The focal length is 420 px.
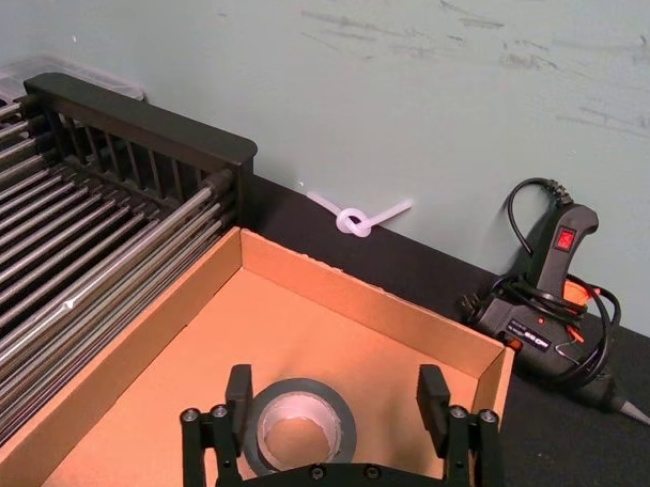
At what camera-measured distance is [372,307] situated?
0.940ft

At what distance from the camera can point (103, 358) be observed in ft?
0.719

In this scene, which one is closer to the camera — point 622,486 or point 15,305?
point 622,486

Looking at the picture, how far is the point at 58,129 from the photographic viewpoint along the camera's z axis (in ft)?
1.187

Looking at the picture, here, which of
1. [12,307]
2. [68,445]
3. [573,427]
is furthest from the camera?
[12,307]

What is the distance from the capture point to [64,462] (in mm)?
216

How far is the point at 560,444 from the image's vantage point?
0.819 ft

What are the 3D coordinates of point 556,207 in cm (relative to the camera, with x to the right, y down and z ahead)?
(15.1, -2.3, 27.6)

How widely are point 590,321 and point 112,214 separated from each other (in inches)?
15.52

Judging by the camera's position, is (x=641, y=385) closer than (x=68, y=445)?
No

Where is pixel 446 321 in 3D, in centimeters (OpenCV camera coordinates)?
(7.6, 4.9, 26.4)

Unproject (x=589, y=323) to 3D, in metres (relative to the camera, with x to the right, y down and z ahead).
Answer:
(0.203, 0.061, 0.321)

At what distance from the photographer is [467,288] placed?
33.6 centimetres

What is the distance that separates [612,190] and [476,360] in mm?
137

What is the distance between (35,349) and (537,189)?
30.7 centimetres

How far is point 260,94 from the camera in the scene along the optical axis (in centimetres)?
36.4

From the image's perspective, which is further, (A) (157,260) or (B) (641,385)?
(B) (641,385)

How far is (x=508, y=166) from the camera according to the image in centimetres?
29.0

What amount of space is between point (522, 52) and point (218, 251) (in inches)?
8.87

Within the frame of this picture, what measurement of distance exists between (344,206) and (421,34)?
0.539 ft

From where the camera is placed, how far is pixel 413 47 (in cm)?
27.6

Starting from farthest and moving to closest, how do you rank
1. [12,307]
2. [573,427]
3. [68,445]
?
[12,307]
[573,427]
[68,445]

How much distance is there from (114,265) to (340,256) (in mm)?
182
